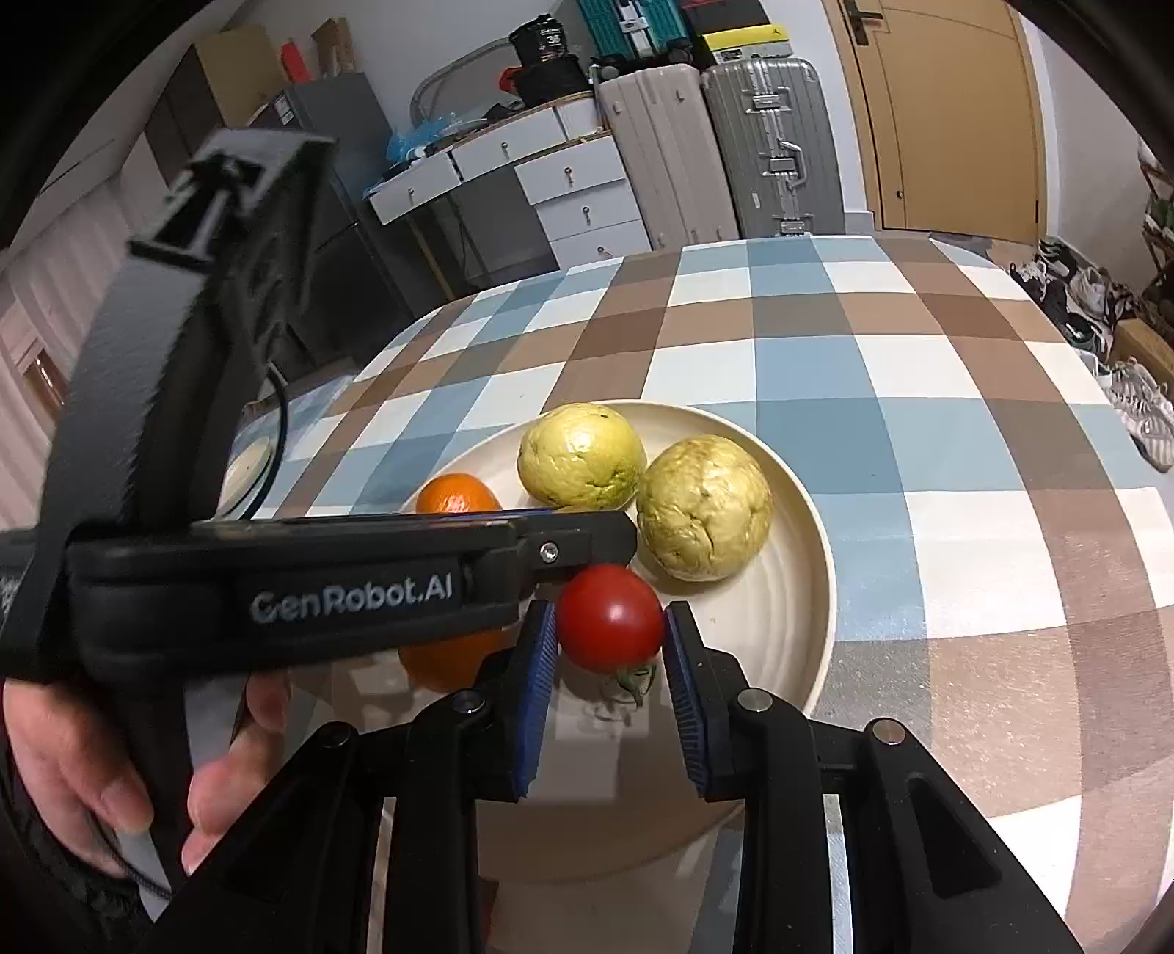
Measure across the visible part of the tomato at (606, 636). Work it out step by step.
Actual size: about 2.8 cm
Endpoints: (586, 670), (643, 579)
Size in the image = sqrt((643 - 586)^2 + (670 - 579)^2) = 107 px
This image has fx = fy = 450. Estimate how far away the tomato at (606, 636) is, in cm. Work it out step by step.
Distance from the camera = focal length * actual size / size in the image = 450 * 2.8 / 107 = 11.8 cm
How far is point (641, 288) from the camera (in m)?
0.364
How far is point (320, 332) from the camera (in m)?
1.920
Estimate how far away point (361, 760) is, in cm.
6.1
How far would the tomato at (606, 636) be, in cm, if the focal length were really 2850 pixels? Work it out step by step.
Distance from the camera = focal length * actual size / size in the image = 2850 * 2.8 / 107 = 74.6 cm
